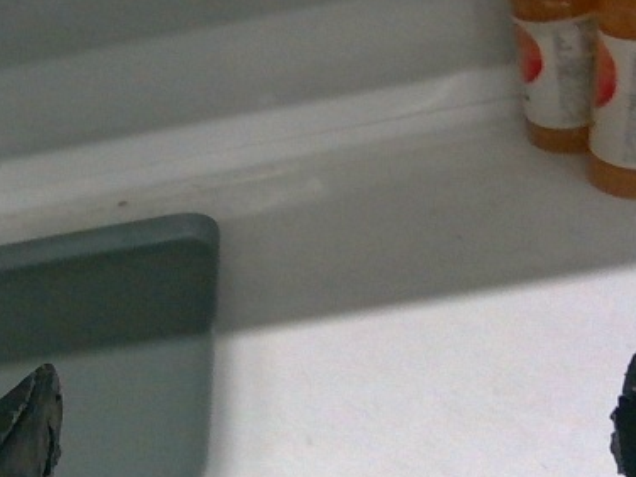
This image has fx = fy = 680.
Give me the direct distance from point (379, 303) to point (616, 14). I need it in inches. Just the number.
8.4
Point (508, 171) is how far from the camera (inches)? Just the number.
19.5
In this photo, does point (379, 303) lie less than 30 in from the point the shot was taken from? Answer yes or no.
yes
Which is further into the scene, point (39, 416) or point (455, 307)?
point (455, 307)
